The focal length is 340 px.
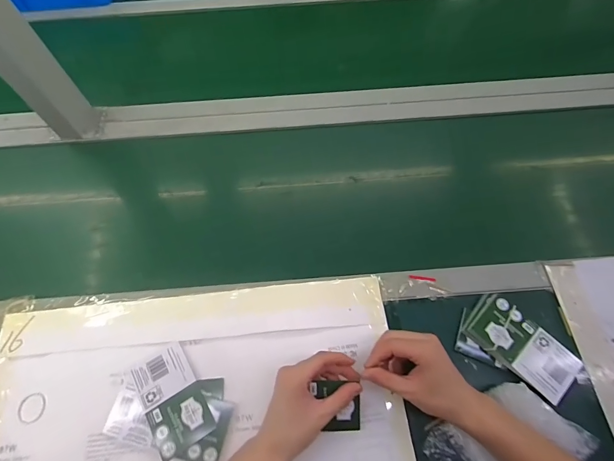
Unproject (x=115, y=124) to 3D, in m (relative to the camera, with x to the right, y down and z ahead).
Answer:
(-0.372, -0.206, 0.665)

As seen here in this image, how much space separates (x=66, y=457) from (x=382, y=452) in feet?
1.26

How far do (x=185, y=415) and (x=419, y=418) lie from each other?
29.2 cm

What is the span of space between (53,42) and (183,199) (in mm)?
462

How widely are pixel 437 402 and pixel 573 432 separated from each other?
16.5 centimetres

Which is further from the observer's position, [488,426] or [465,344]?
[465,344]

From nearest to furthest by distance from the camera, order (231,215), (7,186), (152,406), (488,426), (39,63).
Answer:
(488,426)
(152,406)
(39,63)
(231,215)
(7,186)

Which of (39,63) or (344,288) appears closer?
(344,288)

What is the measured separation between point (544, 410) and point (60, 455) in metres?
0.58

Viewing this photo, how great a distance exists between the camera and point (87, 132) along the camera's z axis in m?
0.65

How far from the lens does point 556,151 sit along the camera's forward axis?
51.32 inches

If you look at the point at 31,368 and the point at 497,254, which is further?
the point at 497,254

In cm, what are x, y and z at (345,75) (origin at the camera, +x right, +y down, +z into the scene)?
(7.9, -31.7, 70.1)

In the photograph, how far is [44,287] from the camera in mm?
1390

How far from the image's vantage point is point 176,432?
41.8 centimetres

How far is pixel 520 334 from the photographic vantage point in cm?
45.2

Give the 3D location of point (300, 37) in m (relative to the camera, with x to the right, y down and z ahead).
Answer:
(-0.013, -0.384, 0.683)

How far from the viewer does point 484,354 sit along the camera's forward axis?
0.46 m

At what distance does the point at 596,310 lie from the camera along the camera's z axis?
1.589 ft

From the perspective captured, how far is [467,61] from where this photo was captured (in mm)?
1088

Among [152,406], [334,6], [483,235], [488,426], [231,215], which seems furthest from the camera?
[483,235]

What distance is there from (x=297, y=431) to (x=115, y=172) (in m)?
0.82

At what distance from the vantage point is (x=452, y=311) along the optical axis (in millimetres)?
486
